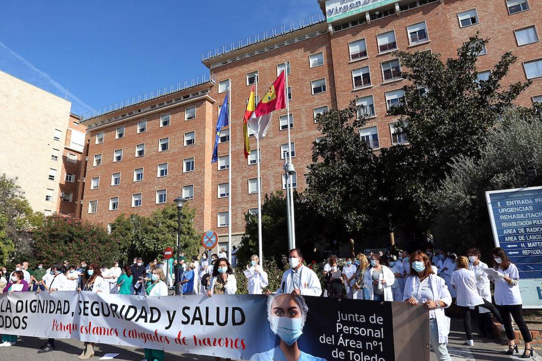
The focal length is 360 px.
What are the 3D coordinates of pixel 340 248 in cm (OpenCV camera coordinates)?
(487, 477, 2508)

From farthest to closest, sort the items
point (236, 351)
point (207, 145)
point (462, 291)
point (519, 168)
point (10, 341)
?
point (207, 145), point (519, 168), point (10, 341), point (462, 291), point (236, 351)

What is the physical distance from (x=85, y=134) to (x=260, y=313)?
50.2 meters

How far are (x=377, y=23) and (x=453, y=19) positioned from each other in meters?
5.77

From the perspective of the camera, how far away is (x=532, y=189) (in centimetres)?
954

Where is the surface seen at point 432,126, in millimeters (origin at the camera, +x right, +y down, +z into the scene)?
(7496, -2505, 16539)

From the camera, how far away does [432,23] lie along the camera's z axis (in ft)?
91.6

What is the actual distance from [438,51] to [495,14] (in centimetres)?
501

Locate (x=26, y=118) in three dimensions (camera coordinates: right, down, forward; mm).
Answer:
(-30153, -7706, 45261)

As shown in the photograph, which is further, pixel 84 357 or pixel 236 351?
pixel 84 357

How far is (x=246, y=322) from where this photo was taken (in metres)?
5.83

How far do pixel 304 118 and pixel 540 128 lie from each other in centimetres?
2034

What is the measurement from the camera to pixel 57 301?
25.6 ft

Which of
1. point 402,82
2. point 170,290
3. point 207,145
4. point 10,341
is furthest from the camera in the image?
point 207,145

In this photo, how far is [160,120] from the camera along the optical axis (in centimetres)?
3793

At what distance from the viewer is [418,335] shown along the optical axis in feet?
14.9

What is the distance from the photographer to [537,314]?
912cm

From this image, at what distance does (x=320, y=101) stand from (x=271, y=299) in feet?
88.5

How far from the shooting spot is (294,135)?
31.1m

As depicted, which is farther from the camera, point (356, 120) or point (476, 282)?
point (356, 120)

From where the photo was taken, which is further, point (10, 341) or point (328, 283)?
point (328, 283)

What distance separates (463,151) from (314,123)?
1558cm

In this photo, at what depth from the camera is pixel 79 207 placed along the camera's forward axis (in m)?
42.5
